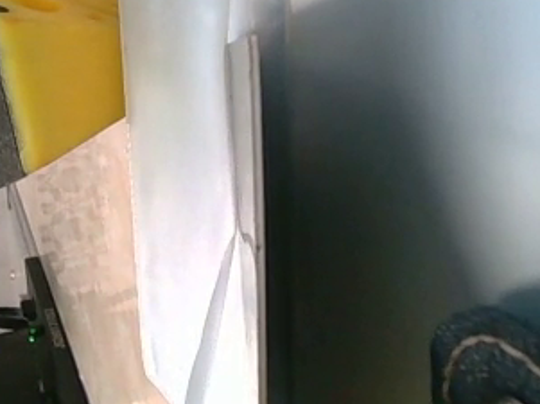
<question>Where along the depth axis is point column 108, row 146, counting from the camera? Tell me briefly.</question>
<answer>Roughly 24.7 cm.</answer>
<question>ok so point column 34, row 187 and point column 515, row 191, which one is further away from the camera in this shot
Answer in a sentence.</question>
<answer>It's point column 34, row 187.</answer>
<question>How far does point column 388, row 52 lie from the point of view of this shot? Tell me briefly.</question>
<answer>Roughly 8.3 cm from the viewpoint.</answer>
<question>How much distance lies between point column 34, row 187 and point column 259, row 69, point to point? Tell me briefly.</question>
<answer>Around 40.5 cm, point to point.</answer>
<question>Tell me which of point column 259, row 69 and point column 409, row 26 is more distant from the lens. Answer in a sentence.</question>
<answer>Point column 259, row 69 is the farther one.</answer>
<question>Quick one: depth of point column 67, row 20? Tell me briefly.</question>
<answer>Roughly 14.6 cm.</answer>
